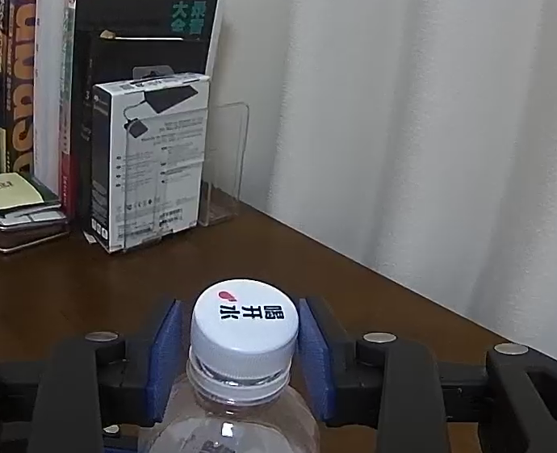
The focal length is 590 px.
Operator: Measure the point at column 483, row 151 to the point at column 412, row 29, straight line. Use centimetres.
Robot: About 12.5 cm.
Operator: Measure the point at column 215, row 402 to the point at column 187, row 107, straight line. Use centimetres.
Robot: About 40.6 cm.
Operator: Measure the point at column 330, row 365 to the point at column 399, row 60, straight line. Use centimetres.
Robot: About 47.7 cm.
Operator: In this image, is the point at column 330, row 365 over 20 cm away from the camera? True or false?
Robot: false
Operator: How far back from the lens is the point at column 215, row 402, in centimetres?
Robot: About 14.5 cm.
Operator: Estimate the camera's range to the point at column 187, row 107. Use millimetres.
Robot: 518 mm, roughly.
